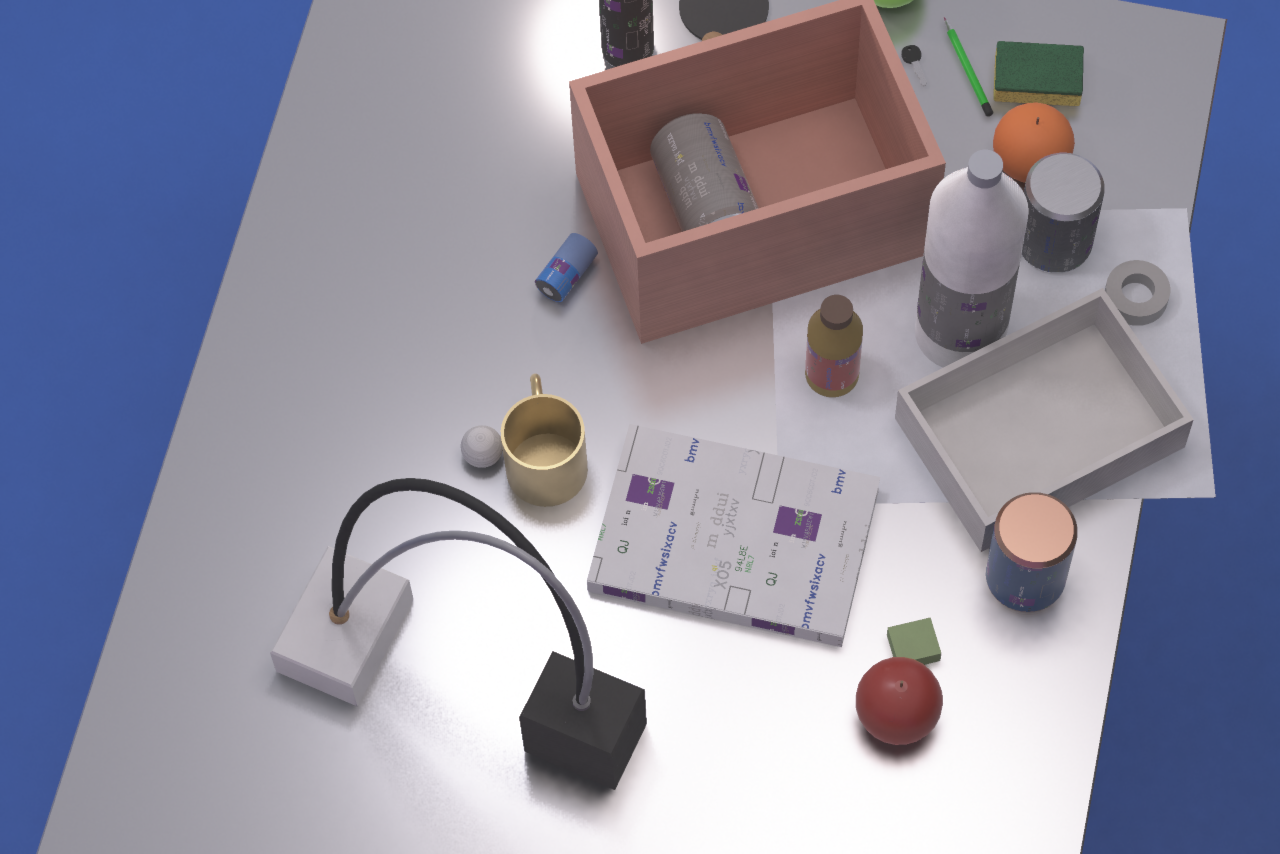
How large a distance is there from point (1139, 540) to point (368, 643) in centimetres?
121.2

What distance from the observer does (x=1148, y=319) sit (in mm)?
2994

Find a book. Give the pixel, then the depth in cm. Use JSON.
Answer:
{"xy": [734, 535], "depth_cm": 288.9}

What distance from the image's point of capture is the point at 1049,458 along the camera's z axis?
294.0 centimetres

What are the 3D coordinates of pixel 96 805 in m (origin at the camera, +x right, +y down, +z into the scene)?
(-0.487, 0.339, 2.815)

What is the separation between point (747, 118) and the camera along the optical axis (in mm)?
3082

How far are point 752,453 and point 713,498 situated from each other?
59mm

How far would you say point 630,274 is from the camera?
2930mm

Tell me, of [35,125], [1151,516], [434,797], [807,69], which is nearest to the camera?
[434,797]

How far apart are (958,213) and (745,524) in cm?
35.8

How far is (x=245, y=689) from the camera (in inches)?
112.63

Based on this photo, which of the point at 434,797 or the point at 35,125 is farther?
the point at 35,125

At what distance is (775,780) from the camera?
2812mm

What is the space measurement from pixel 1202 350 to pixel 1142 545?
0.273 metres

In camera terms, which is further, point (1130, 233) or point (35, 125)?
point (35, 125)

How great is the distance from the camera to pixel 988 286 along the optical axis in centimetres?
283.6

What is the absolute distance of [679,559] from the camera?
2880 mm

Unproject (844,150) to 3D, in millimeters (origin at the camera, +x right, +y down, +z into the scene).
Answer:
(201, -272, 3091)

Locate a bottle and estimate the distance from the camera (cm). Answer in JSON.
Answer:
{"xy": [970, 260], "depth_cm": 279.1}
